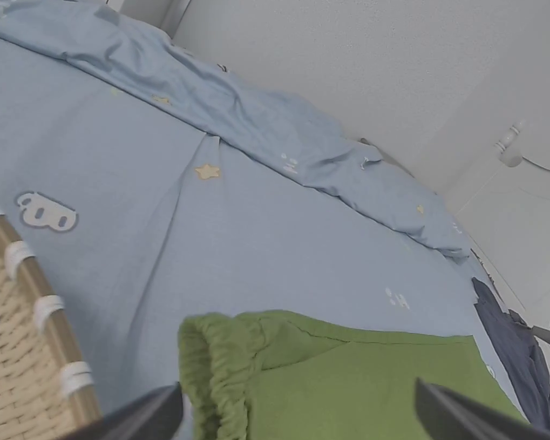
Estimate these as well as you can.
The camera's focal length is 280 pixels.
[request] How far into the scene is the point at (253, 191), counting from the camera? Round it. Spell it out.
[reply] thirty-seven centimetres
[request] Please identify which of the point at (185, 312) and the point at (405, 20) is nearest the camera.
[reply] the point at (185, 312)
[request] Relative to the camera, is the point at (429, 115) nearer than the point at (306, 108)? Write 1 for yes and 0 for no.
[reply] 0
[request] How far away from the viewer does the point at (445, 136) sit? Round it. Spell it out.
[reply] one hundred forty-seven centimetres
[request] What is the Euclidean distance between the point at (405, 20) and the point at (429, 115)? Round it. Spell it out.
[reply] fifty-seven centimetres
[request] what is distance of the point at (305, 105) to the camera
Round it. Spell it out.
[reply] sixty-nine centimetres
